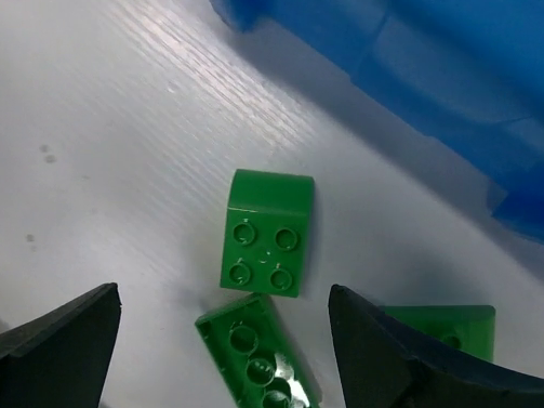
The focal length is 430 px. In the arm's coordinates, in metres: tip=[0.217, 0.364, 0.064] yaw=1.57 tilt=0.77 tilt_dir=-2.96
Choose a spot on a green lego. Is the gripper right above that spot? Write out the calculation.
Green lego: at (244, 341)
Where the gripper would land: (232, 284)
Offset right in the picture: about 0.002 m
Offset up in the picture: about -0.028 m
Picture right, in the arm's axes = (cos(yaw), sin(yaw)) = (cos(1.57), sin(1.57)) = (0.001, 1.000)
Picture up, in the arm's axes = (-sin(yaw), cos(yaw)) = (-1.000, 0.001)
Move = offset right * picture right + offset up * picture up = 0.002 * (0.001, 1.000) + (-0.028) * (-1.000, 0.001) = (0.028, 0.002) m
New position = tip + move = (0.217, 0.364) + (0.028, 0.002) = (0.245, 0.366) m
Distance to move = sqrt(0.028^2 + 0.002^2) = 0.028 m
Lined up (within 0.02 m)? 0.028 >= 0.02, so no
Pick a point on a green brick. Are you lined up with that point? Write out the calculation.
Green brick: at (463, 328)
Where the gripper would land: (232, 284)
Offset right in the picture: about 0.088 m
Offset up in the picture: about -0.015 m
Picture right, in the arm's axes = (cos(yaw), sin(yaw)) = (cos(1.57), sin(1.57)) = (0.001, 1.000)
Picture up, in the arm's axes = (-sin(yaw), cos(yaw)) = (-1.000, 0.001)
Move = offset right * picture right + offset up * picture up = 0.088 * (0.001, 1.000) + (-0.015) * (-1.000, 0.001) = (0.015, 0.088) m
New position = tip + move = (0.217, 0.364) + (0.015, 0.088) = (0.232, 0.452) m
Distance to move = sqrt(0.015^2 + 0.088^2) = 0.089 m
Lined up (within 0.02 m)? 0.089 >= 0.02, so no
